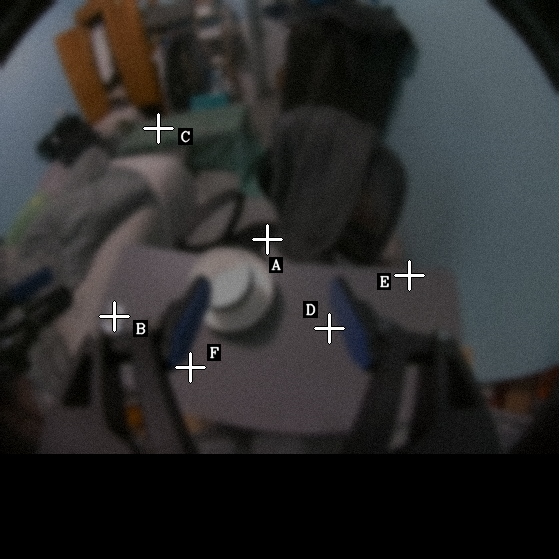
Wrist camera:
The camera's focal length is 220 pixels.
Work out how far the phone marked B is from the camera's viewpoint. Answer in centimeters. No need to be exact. 39 centimetres
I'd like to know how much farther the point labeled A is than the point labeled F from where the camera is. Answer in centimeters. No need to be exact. 39 centimetres
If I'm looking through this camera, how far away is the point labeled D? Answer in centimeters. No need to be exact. 38 centimetres
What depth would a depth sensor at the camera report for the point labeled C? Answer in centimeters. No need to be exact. 144 centimetres
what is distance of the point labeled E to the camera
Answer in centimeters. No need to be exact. 42 centimetres
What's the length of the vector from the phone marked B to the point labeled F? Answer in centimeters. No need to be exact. 23 centimetres
